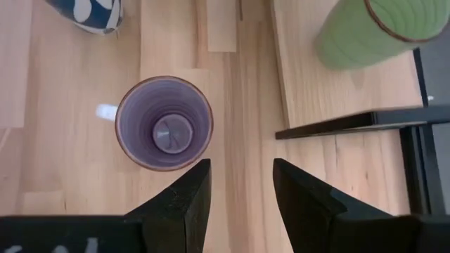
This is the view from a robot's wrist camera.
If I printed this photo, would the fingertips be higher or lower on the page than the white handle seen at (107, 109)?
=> In the photo, the fingertips appear lower than the white handle seen at (107, 109).
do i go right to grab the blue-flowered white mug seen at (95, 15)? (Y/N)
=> N
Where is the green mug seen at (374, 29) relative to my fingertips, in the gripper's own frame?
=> In the end effector's own frame, reaching the green mug seen at (374, 29) takes a move of 12.6 centimetres right, 6.8 centimetres up and 12.8 centimetres forward.
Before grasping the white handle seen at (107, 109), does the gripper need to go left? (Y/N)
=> Y
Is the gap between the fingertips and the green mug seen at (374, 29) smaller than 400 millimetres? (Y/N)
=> Y
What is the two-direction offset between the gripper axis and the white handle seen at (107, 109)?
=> To line the gripper up with the white handle seen at (107, 109) in its own frame, it should move 16.3 centimetres left and 2.6 centimetres down.
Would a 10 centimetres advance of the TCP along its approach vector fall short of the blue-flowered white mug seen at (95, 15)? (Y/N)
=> Y
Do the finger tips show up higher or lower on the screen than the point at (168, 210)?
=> In the photo, the finger tips appear higher than the point at (168, 210).
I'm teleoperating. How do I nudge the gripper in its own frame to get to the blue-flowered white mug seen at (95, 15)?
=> Shift 15.5 centimetres left, 8.6 centimetres up and 18.6 centimetres forward.
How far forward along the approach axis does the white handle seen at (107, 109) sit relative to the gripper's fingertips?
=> It's 18.9 centimetres.
